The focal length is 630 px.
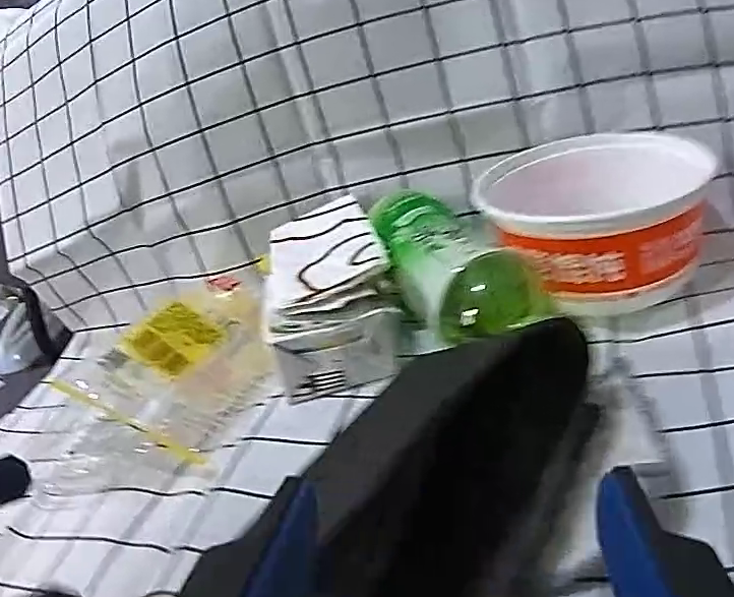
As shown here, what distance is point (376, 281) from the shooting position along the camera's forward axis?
1.116ft

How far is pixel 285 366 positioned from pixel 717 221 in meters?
0.290

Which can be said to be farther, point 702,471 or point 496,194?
point 496,194

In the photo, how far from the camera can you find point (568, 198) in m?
0.403

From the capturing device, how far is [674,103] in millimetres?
357

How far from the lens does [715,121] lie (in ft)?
1.149

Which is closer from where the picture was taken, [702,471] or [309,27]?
[702,471]

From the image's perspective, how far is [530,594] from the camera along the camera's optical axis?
189 millimetres

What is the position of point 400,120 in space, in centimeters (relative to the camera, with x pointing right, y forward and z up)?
(2.1, 42.2, 12.3)

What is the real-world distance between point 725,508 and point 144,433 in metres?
0.322

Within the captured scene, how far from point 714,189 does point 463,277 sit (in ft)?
0.644

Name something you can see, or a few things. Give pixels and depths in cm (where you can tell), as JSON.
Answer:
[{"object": "green bottle", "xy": [467, 278], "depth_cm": 31.2}, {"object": "orange-and-white noodle bowl", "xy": [604, 237], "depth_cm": 28.9}, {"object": "crumpled milk carton", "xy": [329, 303], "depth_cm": 33.1}, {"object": "black pouch", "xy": [446, 496]}]

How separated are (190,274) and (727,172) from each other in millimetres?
412

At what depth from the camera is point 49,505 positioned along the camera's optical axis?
1.163 feet

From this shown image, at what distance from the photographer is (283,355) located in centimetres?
32.7

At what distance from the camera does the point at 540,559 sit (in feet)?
0.655

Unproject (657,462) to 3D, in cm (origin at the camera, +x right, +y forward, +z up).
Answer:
(11.3, 22.2, -6.4)

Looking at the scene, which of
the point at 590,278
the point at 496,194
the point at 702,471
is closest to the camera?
the point at 702,471
